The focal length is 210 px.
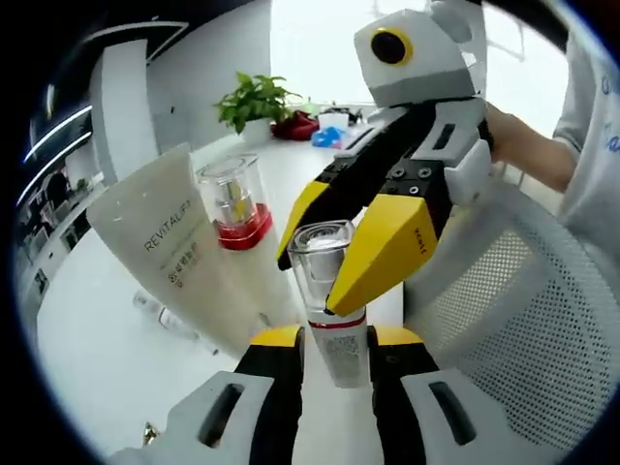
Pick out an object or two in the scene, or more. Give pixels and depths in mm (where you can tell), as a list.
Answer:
- white REVITALIFT tube (183, 251): 74 mm
- slim bottle (340, 356): 97 mm
- white table (126, 358)
- clear lid (235, 203)
- potted plant (253, 102): 641 mm

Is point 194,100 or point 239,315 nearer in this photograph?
point 239,315

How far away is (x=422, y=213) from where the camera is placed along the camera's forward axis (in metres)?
0.06

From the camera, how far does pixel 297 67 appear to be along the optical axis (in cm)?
153.8

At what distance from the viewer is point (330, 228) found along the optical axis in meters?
0.09

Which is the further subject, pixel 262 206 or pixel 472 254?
pixel 472 254

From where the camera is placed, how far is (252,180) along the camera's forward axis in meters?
0.11

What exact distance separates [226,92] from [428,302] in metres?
2.68

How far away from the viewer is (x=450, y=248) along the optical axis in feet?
0.62

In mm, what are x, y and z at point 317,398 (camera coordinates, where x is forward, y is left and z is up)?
(140, 11, -141)

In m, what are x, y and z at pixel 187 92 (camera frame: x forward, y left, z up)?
(1.621, 1.820, 1.862)

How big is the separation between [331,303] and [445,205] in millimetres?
58

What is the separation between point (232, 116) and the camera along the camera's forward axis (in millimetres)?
698

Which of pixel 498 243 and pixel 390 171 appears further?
pixel 498 243

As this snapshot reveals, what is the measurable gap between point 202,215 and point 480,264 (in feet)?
0.72

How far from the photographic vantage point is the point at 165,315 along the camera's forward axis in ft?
0.56

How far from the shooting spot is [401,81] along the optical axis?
0.09m

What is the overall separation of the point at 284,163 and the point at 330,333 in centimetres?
59.1
